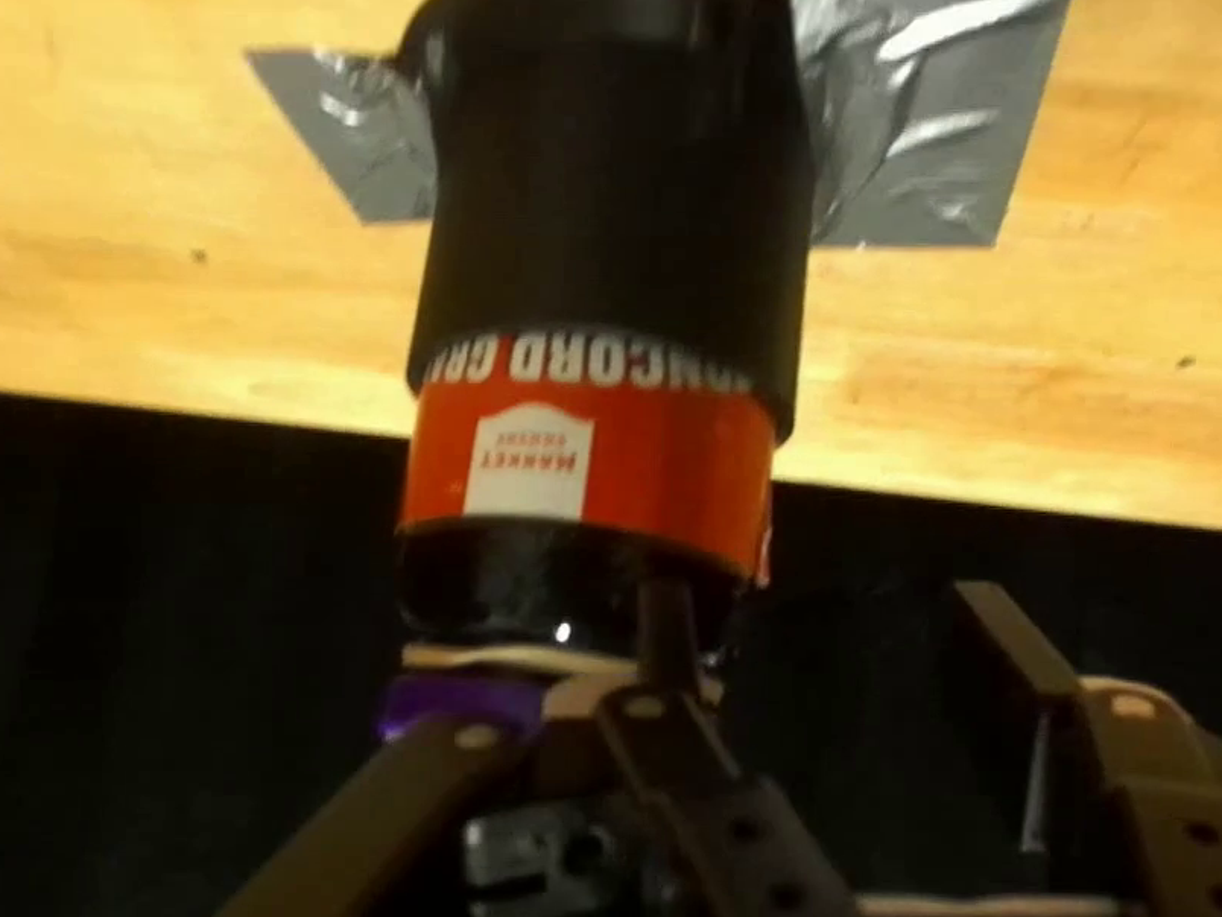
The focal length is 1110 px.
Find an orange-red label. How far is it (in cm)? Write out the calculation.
Position in the image: (588, 428)
Edge pixels: (418, 415), (770, 468)
Size in pixels = sqrt((770 - 418)^2 + (468 - 415)^2) = 356 px
Real size ≈ 6.5 cm
Depth = focal length * real size / size in pixels = 1110 * 6.5 / 356 = 20.3 cm
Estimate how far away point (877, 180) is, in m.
0.258
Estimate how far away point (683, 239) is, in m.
0.200
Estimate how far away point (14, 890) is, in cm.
68.4
